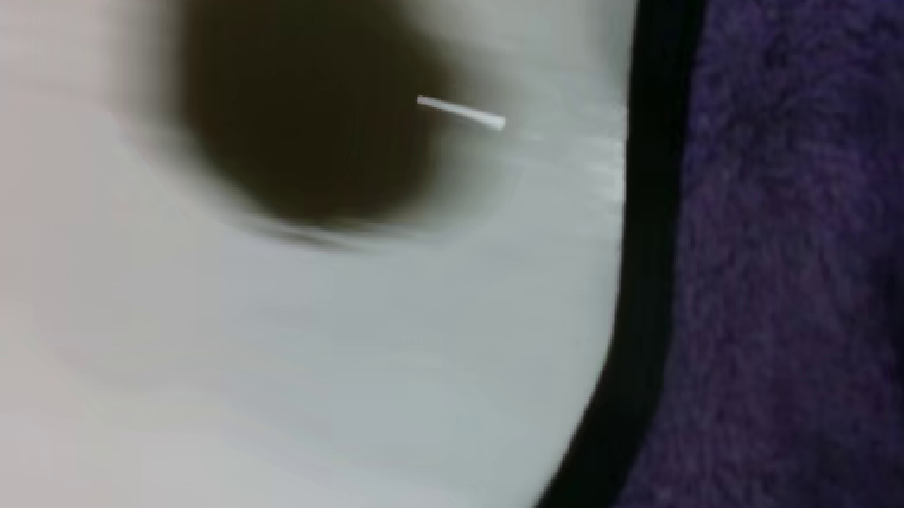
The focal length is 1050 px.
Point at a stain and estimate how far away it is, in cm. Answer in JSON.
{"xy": [305, 63], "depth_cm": 12.8}
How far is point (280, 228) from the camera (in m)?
0.133
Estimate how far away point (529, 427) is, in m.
0.134
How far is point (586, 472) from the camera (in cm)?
13.0
